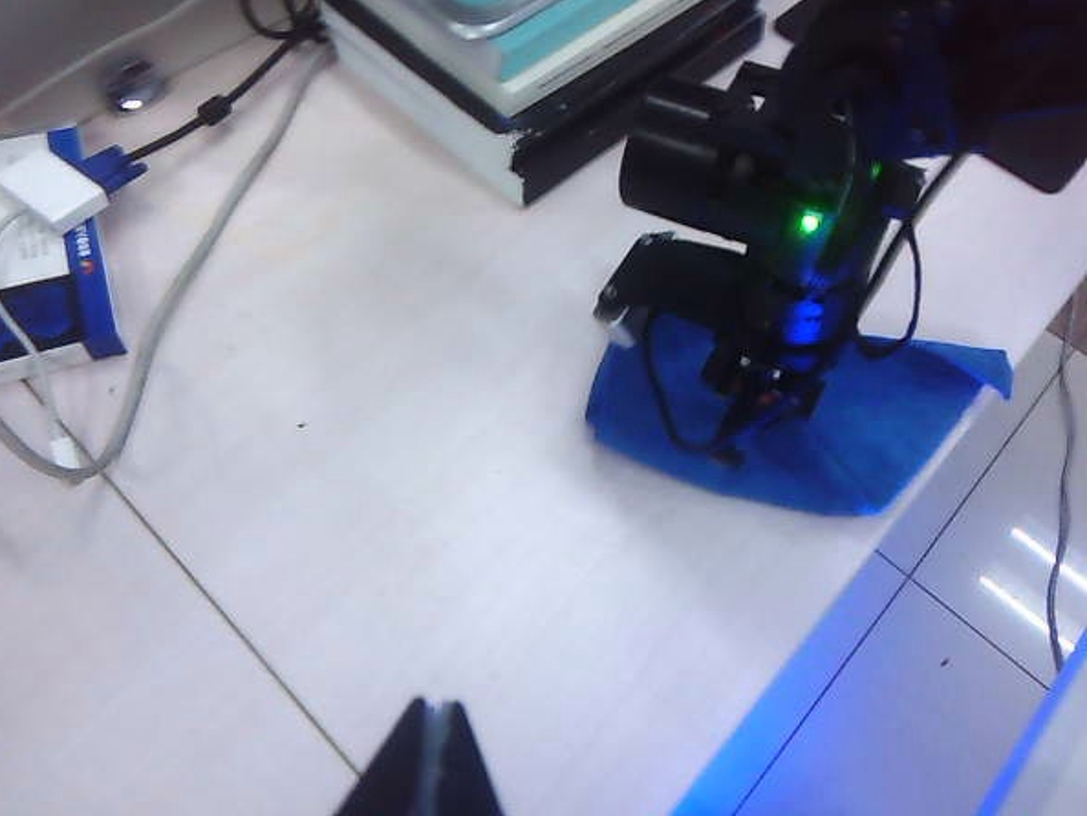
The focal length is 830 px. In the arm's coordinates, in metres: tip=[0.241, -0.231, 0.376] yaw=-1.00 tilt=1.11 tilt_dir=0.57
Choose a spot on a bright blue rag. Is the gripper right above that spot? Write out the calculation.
Bright blue rag: at (844, 460)
Where the gripper would land: below the picture
Offset right in the picture ≈ 0.202 m
Offset up in the picture ≈ 0.222 m
Picture right, in the arm's axes = (cos(yaw), sin(yaw)) = (cos(-1.00), sin(-1.00)) = (0.540, -0.841)
Picture up, in the arm's axes = (-sin(yaw), cos(yaw)) = (0.841, 0.540)
Move = offset right × picture right + offset up × picture up = 0.202 × (0.540, -0.841) + 0.222 × (0.841, 0.540) = (0.296, -0.050) m
Target = tip + move = (0.241, -0.231) + (0.296, -0.050) = (0.537, -0.281) m
Length of the move = √(0.296² + (-0.050)²) = 0.300 m
Lined up (within 0.02 m)? 0.300 ≥ 0.02, so no
